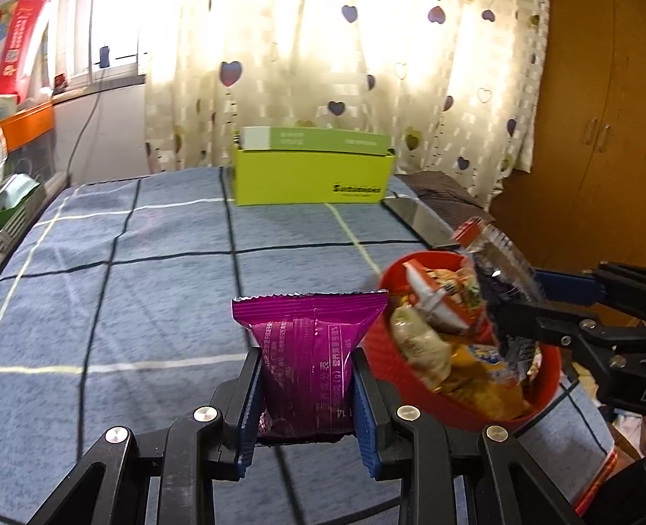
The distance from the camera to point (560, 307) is 111 millimeters.
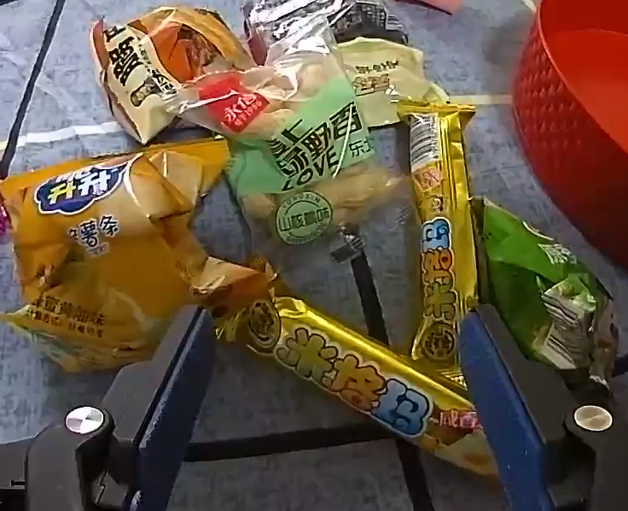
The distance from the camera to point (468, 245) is 189 millimeters.
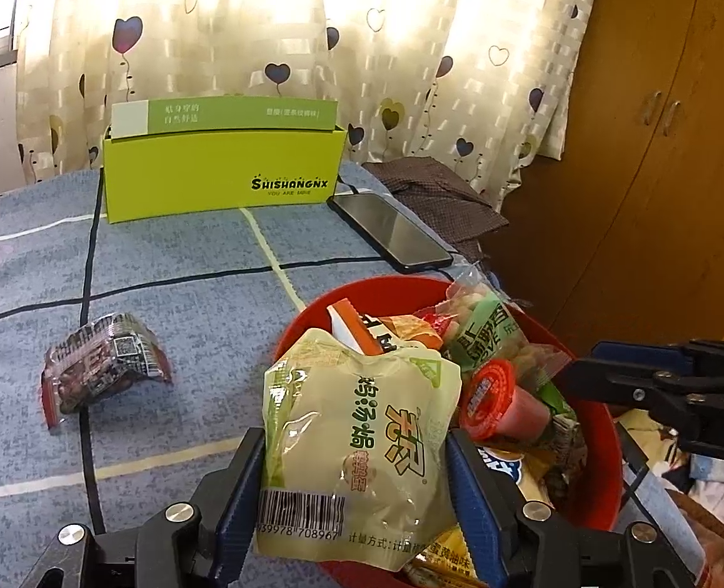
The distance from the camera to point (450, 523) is 96 millimeters.
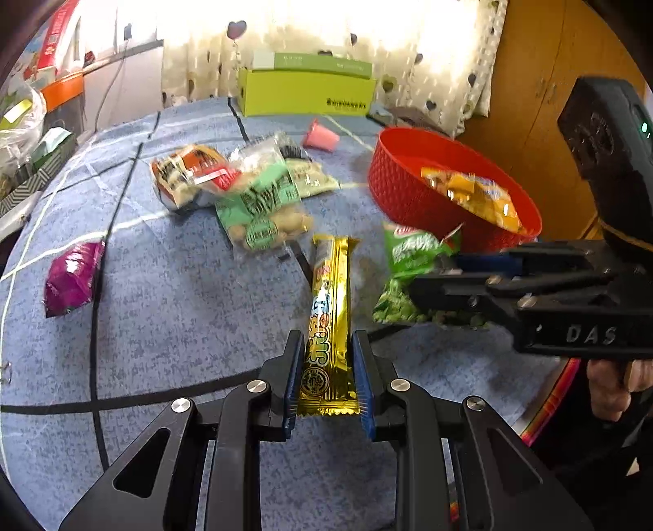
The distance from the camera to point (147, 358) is 116 millimeters.
